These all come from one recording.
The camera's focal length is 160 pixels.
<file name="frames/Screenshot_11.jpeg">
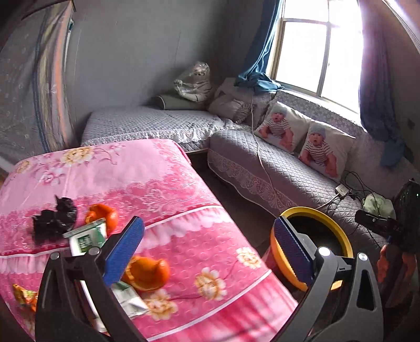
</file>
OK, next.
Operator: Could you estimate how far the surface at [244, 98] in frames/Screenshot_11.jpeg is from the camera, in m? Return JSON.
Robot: {"answer_m": 1.619}
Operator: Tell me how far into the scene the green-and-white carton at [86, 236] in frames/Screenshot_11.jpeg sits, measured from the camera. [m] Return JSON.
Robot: {"answer_m": 0.179}
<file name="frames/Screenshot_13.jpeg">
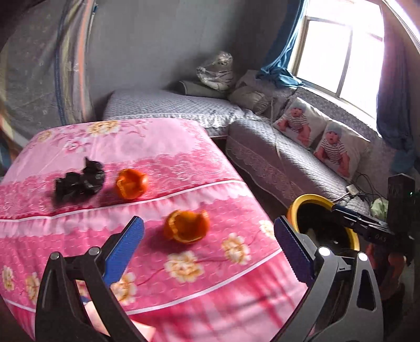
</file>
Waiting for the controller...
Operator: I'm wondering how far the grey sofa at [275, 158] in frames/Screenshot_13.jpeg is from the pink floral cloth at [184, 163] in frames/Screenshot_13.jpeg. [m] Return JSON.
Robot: {"answer_m": 0.708}
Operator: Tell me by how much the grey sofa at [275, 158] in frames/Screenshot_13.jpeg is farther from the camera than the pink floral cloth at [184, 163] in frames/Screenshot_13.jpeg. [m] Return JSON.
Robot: {"answer_m": 0.538}
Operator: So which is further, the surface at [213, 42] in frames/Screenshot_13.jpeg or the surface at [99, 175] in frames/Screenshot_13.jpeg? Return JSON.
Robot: {"answer": "surface at [213, 42] in frames/Screenshot_13.jpeg"}
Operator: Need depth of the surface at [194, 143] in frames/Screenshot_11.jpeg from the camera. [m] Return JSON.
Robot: {"answer_m": 1.182}
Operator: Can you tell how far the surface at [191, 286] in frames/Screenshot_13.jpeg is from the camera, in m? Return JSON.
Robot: {"answer_m": 0.168}
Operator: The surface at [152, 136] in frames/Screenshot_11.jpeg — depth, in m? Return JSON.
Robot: {"answer_m": 0.985}
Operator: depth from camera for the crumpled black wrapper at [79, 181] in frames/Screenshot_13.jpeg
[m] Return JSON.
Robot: {"answer_m": 0.230}
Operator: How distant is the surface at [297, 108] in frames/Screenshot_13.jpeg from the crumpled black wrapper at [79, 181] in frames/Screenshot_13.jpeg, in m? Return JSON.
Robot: {"answer_m": 1.506}
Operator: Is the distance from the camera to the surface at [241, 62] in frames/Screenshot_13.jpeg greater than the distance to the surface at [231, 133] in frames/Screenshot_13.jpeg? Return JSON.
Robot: {"answer": true}
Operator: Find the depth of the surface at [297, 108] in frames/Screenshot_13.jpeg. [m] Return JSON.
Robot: {"answer_m": 1.188}
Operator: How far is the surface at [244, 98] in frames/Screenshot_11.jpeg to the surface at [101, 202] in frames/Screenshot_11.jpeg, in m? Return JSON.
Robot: {"answer_m": 1.702}
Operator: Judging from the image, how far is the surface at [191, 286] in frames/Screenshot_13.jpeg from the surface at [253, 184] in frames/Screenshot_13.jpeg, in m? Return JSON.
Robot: {"answer_m": 1.048}
